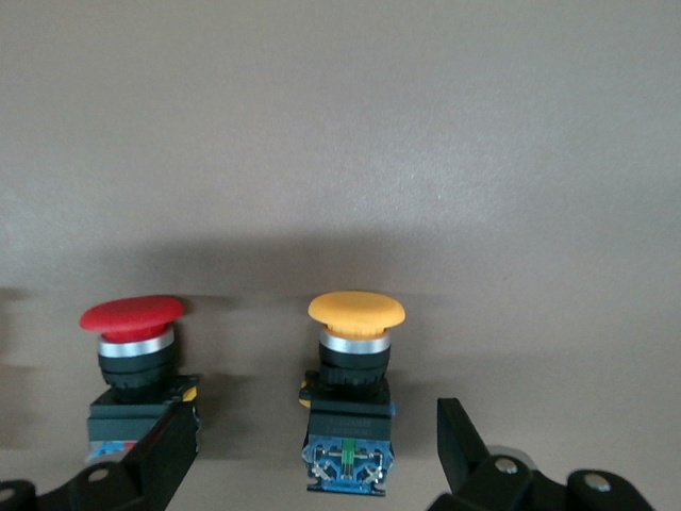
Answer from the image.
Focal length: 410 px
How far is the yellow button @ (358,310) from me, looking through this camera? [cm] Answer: Somewhere near 16.5 cm.
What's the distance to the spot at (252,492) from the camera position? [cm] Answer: Approximately 19.6 cm.
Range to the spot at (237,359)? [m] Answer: About 0.191 m from the camera.
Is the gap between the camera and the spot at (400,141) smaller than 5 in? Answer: no
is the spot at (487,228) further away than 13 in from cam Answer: no
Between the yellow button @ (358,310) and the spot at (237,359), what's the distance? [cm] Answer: It comes to 6.6 cm.
